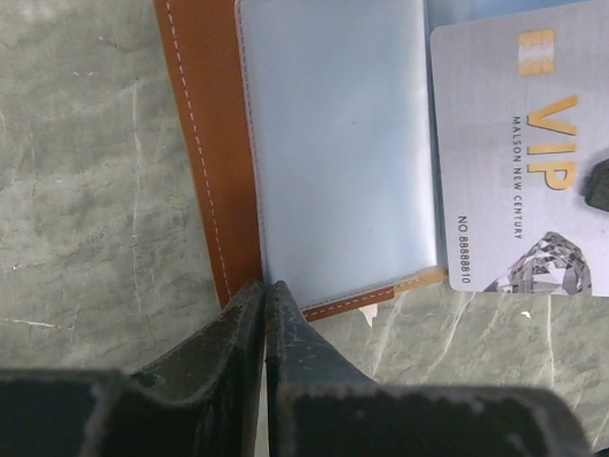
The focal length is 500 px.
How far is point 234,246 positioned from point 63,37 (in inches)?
2.76

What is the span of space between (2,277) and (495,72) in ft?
0.47

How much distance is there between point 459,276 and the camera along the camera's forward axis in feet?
0.55

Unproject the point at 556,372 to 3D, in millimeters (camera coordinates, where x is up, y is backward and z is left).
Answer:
(-63, -218, -110)

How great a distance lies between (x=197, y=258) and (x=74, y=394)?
0.373ft

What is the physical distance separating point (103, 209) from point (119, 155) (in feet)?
0.05

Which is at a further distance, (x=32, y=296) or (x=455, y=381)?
(x=455, y=381)

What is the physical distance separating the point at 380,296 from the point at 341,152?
0.175 feet

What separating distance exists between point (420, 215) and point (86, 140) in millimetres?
102

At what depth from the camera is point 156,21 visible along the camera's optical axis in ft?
0.41

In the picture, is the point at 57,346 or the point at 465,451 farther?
the point at 57,346

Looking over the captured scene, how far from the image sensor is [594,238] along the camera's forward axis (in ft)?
0.48

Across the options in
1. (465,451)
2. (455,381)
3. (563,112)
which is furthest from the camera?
(455,381)

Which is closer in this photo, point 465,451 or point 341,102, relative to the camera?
point 465,451

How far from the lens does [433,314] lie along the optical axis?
0.603ft

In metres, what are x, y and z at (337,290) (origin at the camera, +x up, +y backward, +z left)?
(-0.020, -0.161, -0.010)

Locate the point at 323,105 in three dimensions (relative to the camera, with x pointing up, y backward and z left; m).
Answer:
(0.034, -0.140, -0.005)

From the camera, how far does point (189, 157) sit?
13.5cm

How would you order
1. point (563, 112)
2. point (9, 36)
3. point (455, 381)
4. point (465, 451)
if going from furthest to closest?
1. point (455, 381)
2. point (563, 112)
3. point (9, 36)
4. point (465, 451)

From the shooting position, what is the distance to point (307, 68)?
0.14 meters

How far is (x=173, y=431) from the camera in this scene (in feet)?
0.15

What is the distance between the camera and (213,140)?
0.13 meters

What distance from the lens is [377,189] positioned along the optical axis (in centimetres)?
15.3
